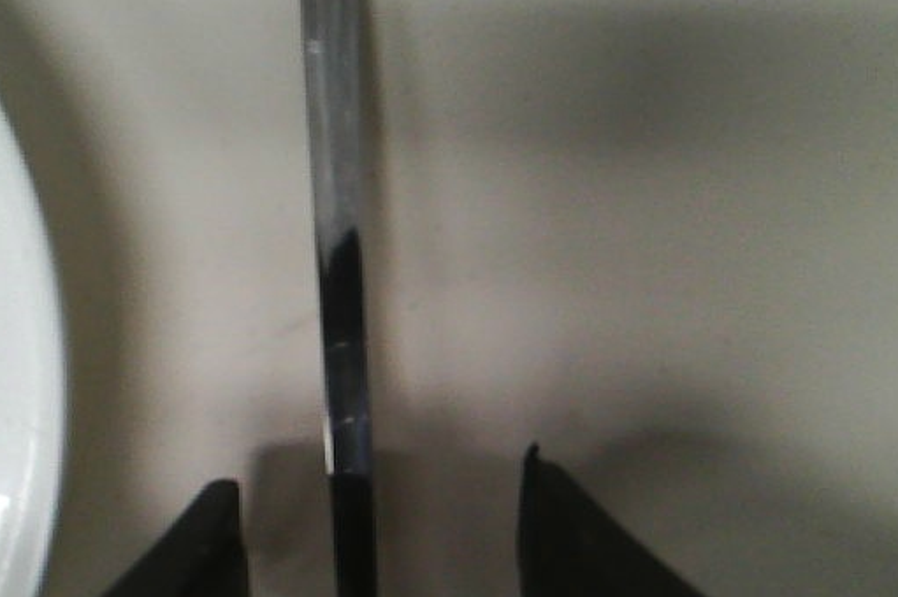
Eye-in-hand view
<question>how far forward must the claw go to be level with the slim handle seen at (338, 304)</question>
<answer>Around 2.4 cm.</answer>
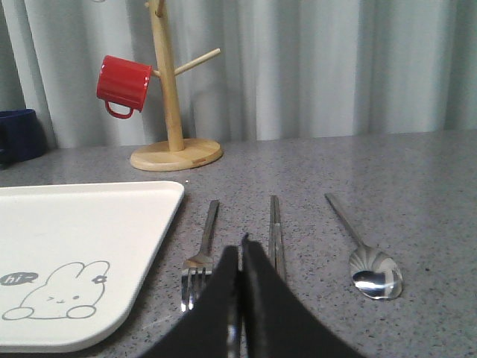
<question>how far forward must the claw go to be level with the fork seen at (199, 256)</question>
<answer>Around 15.6 cm.</answer>
